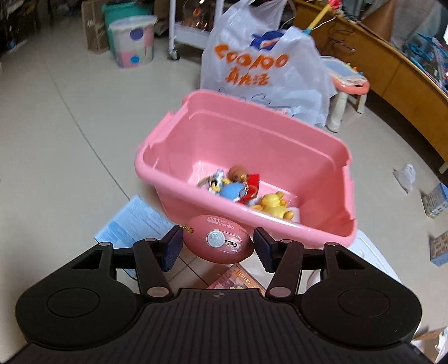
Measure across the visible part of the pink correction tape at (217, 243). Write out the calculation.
Physical size ≈ 3.2 cm
Edge pixels: (211, 261), (225, 219)
Apparent size = √((225 − 211)² + (261 − 219)²) = 44 px
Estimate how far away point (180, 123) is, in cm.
28.2
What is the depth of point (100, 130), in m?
0.451
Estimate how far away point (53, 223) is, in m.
0.303
